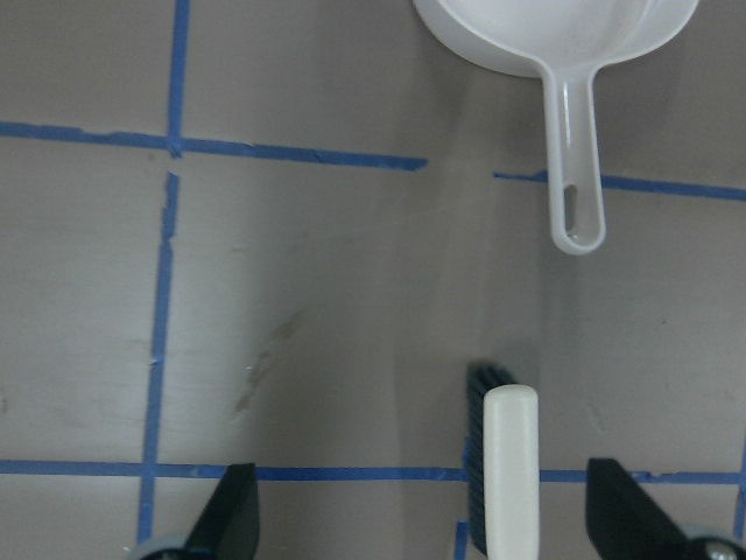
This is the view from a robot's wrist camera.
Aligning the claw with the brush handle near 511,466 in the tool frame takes 0.079 m to the right and 0.093 m down.
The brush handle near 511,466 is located 0.237 m from the end effector's fingertips.
